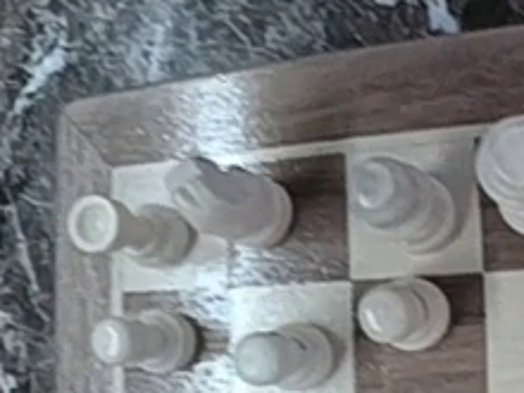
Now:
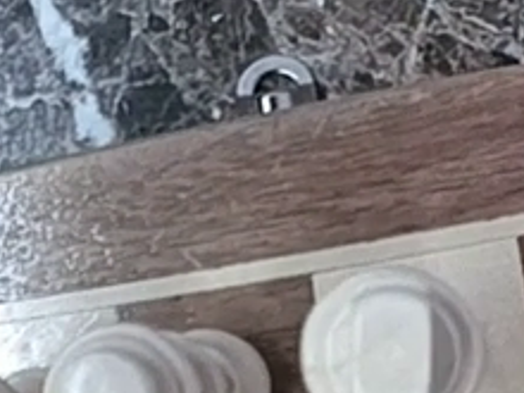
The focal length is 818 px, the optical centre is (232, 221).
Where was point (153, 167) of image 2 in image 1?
[506, 47]
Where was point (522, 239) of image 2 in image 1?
out of view
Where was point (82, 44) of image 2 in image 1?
out of view
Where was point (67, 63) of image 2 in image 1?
out of view
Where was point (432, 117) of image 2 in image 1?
out of view
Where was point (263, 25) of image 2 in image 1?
out of view
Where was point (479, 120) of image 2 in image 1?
out of view
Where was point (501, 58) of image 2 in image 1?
out of view
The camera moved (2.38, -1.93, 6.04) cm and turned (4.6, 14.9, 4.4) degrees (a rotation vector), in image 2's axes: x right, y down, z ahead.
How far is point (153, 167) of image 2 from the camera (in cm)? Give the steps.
In image 1: (506, 47)
Lens distortion: too large to triangulate
Estimated depth ≈ 12.7 cm
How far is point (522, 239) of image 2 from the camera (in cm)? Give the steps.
In image 1: out of view, so can't triangulate
Estimated depth ≈ 11.4 cm
